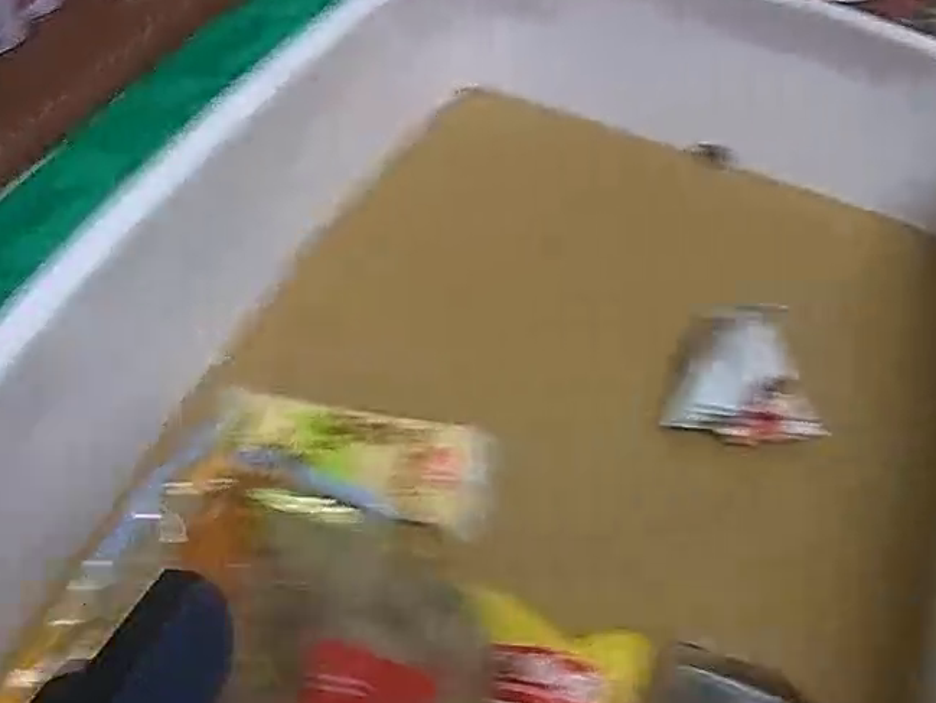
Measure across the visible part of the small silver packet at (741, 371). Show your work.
Physical span ≈ 5.5 cm
Edges: (741, 308), (741, 443)
Apparent span = 443 - 308 = 135 px
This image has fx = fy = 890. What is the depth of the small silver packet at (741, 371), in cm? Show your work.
Distance = focal length · physical span / apparent span = 890 · 5.5 / 135 = 36.3 cm
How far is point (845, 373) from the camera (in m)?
0.386
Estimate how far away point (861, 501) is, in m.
0.341
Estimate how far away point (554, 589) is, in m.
0.300
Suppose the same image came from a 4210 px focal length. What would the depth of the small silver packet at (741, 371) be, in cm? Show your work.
Distance = focal length · physical span / apparent span = 4210 · 5.5 / 135 = 171.5 cm
